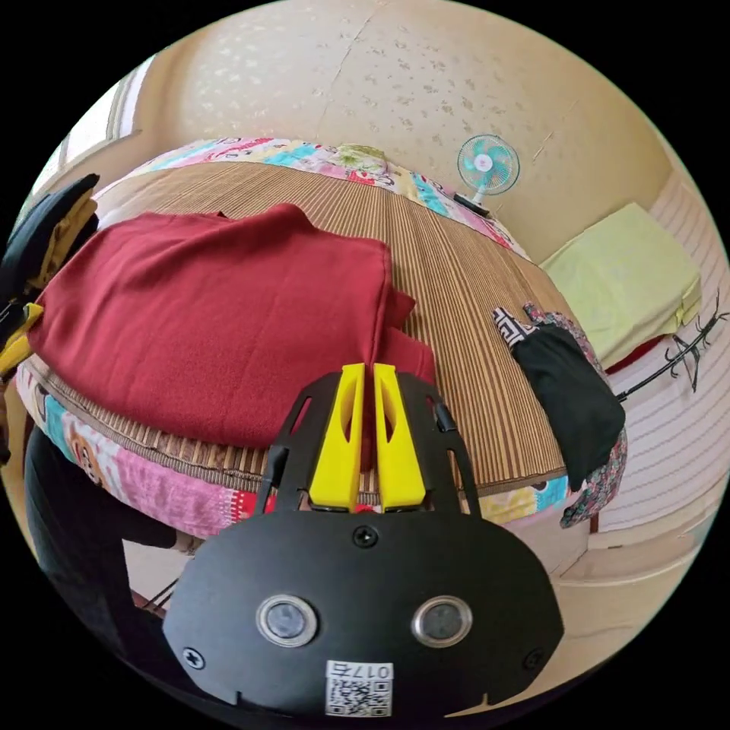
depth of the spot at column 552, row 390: 289 mm.
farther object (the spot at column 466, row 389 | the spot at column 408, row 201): The spot at column 408, row 201.
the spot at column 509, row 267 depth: 624 mm.
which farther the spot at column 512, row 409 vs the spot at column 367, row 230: The spot at column 367, row 230.
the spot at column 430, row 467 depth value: 67 mm.
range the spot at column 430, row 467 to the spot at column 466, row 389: 236 mm.
